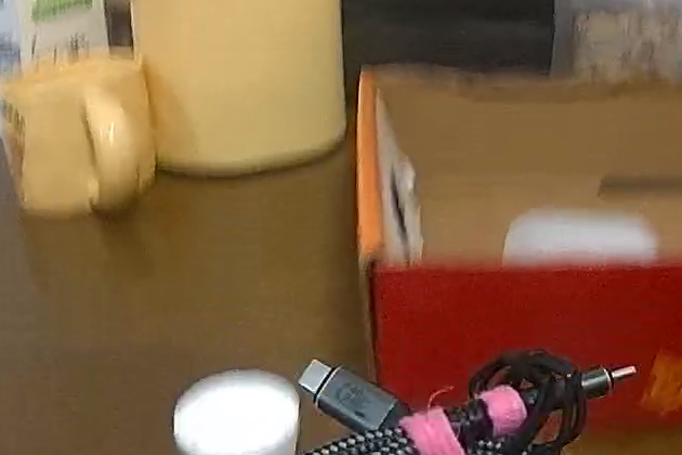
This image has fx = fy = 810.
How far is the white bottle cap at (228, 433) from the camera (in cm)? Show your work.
Real span ≈ 4.1 cm
Edge pixels: (173, 433), (297, 433)
Span in pixels = 297 - 173 = 124 px
Depth = focal length · real span / span in pixels = 810 · 4.1 / 124 = 26.8 cm
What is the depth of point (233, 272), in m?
0.382
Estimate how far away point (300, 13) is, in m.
0.473
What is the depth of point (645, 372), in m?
0.254
